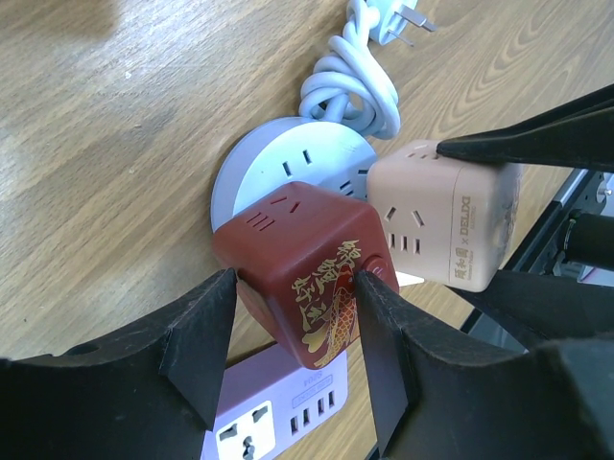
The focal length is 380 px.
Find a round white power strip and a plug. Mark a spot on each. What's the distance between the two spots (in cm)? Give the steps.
Round white power strip: pixel (324, 153), depth ≈ 19.2 cm
Plug: pixel (446, 210), depth ≈ 15.4 cm
Gap in the image plane ≈ 5.8 cm
Depth gap = 19.2 - 15.4 = 3.8 cm
Total distance = √(gap in the image plane² + depth gap²) = √(5.8² + 3.8²) = 6.9 cm
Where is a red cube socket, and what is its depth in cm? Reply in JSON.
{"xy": [297, 246], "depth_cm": 13.5}
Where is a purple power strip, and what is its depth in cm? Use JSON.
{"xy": [305, 397], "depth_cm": 22.5}
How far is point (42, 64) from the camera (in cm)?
15.1
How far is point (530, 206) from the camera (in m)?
0.403
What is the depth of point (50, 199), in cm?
16.1
